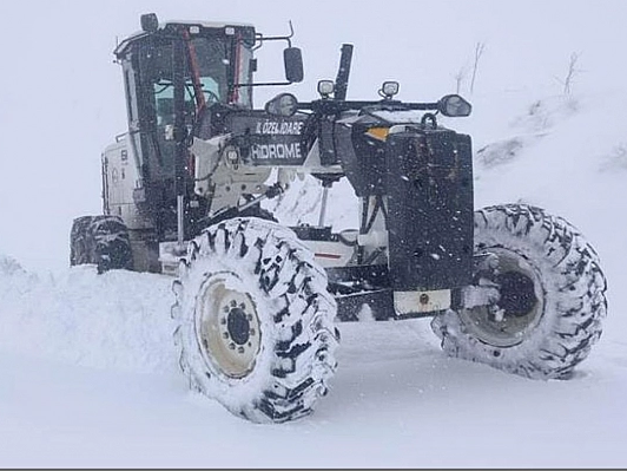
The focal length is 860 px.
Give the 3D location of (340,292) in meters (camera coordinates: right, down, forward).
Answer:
(0.16, 0.33, 5.05)

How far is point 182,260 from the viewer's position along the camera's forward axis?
529 centimetres

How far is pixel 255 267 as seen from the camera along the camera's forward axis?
4632mm

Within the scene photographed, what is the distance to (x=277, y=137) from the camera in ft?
19.0

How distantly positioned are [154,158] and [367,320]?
425 centimetres

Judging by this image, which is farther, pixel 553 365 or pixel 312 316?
pixel 553 365

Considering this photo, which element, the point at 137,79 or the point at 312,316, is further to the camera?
the point at 137,79

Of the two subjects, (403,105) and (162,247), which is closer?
(403,105)

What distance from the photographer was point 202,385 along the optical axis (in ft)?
16.6

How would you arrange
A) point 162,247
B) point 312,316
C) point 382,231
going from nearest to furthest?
point 312,316 → point 382,231 → point 162,247

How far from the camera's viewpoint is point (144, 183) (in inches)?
344

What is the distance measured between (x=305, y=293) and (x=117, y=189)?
18.8 feet

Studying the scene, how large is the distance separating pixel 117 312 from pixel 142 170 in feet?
8.08

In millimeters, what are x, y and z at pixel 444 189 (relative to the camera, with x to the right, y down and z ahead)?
(755, -264, 4967)

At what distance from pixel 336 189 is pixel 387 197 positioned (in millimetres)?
9858

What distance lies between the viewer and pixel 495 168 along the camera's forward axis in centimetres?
1320

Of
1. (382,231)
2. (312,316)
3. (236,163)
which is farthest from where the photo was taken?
(236,163)

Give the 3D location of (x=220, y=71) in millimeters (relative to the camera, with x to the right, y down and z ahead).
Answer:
(-903, -1598, 8392)

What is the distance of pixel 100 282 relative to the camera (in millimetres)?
7733

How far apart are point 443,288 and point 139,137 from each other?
457 centimetres

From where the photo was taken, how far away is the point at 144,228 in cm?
923

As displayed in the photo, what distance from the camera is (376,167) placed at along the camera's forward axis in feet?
17.3

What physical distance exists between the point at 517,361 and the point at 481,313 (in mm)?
450
